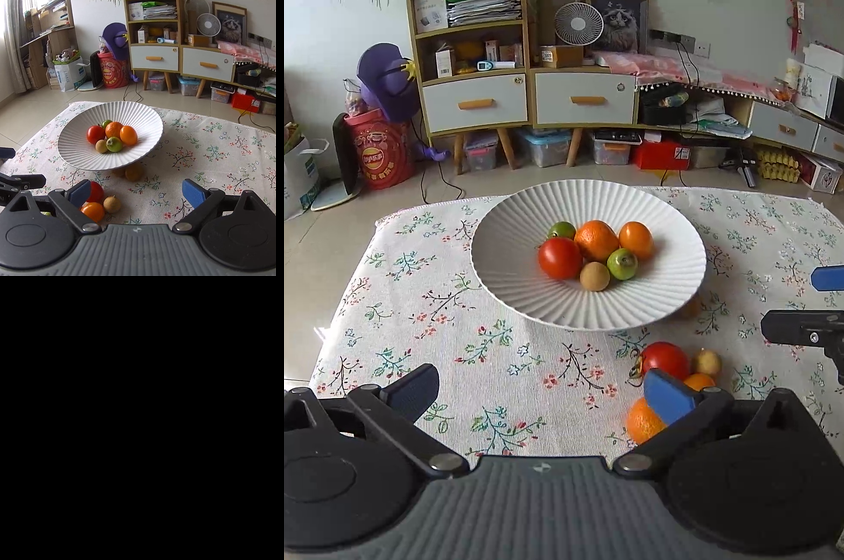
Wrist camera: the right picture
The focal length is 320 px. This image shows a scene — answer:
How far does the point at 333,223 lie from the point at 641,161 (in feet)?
4.00

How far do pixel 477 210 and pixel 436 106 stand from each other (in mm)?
822

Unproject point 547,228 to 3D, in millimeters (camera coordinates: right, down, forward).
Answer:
(-17, -53, 325)

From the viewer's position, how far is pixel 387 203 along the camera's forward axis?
1.04 m

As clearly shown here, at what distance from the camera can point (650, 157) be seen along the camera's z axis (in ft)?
3.89

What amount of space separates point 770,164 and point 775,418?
1.62 meters

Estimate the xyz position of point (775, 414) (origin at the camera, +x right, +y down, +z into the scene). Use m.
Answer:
(0.064, 0.039, 0.074)

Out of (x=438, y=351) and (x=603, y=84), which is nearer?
(x=438, y=351)

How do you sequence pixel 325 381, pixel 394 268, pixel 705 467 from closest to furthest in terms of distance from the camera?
pixel 705 467 < pixel 325 381 < pixel 394 268

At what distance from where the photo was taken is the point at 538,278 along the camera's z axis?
10.90 inches

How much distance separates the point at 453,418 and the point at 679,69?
128.6cm

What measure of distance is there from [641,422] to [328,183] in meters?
1.63

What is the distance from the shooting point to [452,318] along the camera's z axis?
26.5 cm

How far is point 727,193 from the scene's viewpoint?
1.425 feet

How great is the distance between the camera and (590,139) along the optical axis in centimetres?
121.3

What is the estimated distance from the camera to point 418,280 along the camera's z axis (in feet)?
0.98

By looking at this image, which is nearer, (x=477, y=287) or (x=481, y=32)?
(x=477, y=287)

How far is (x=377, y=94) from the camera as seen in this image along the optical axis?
857 mm

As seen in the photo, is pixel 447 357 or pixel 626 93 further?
pixel 626 93

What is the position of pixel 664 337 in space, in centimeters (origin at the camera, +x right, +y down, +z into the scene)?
(8.3, 4.6, 25.5)

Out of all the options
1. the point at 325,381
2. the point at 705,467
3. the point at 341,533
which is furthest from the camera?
the point at 325,381

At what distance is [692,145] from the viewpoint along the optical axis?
3.849 feet

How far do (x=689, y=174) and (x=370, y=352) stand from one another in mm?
1310
